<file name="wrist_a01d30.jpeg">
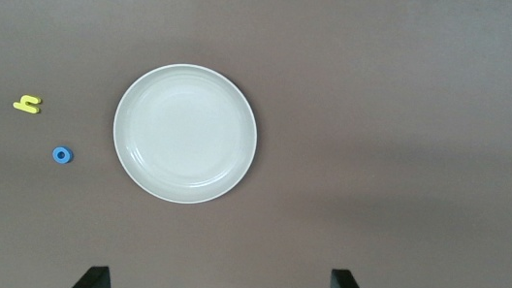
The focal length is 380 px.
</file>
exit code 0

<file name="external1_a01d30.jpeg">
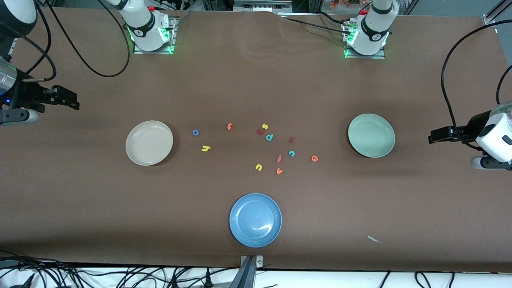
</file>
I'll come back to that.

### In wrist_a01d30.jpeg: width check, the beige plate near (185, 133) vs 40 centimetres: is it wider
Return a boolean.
False

